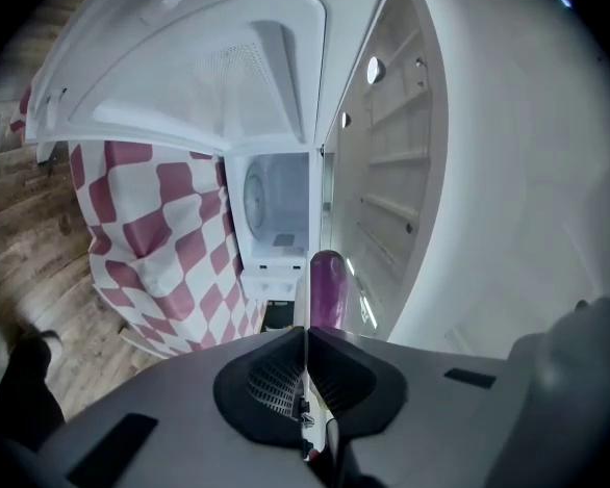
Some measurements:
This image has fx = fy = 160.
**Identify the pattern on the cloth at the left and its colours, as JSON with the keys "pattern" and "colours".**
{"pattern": "checkered", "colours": ["dark red", "white"]}

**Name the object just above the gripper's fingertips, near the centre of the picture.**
It is a purple eggplant, or something shaped like one.

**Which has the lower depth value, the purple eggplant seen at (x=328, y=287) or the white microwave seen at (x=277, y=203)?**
The purple eggplant.

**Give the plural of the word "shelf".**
Shelves

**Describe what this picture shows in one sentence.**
A gripper with dark fingertips is near a purple eggplant-like object, in front of an open white appliance that looks like a microwave, with a checkered cloth beside it and a wooden floor in view.

